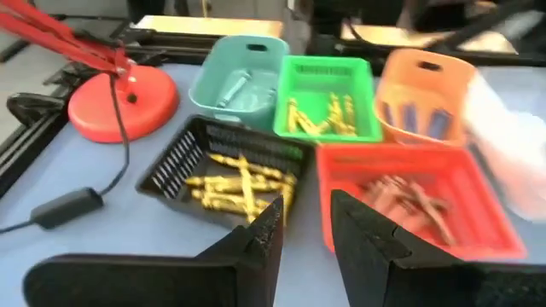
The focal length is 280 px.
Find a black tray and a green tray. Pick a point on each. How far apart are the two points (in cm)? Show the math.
Black tray: at (209, 136), depth ≈ 33.1 cm
Green tray: at (316, 76), depth ≈ 40.2 cm
Offset across the image ≈ 16.6 cm
Depth offset = 40.2 − 33.1 = 7.1 cm
Straight-line distance = √(offset across the image² + depth offset²) = √(16.6² + 7.1²) = 18.1 cm
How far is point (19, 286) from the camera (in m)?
0.26
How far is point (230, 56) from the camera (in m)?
0.42
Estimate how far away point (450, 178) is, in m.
0.29
